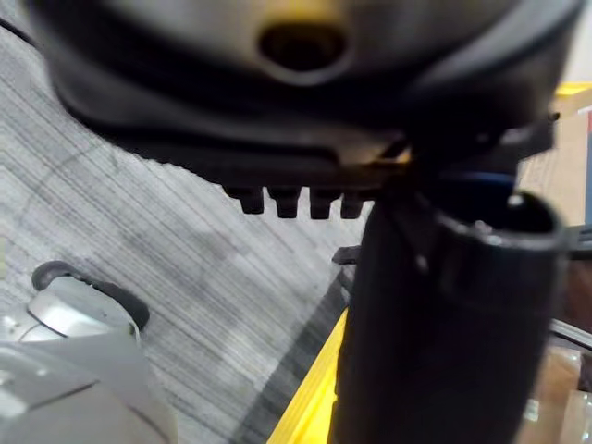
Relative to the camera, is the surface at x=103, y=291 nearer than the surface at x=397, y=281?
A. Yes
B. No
B. No
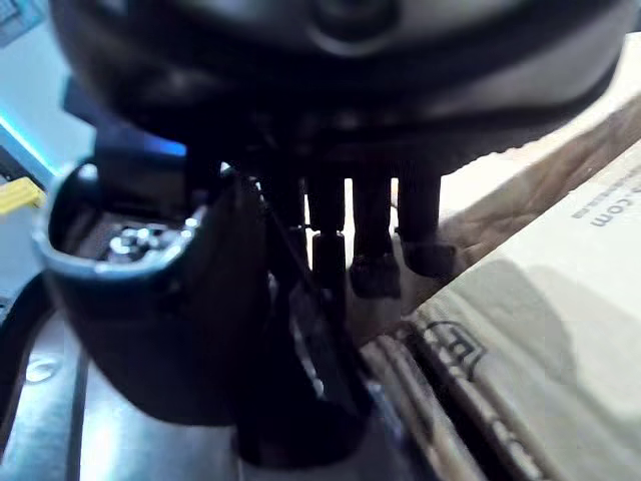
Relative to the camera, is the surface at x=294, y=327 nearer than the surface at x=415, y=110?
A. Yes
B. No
B. No
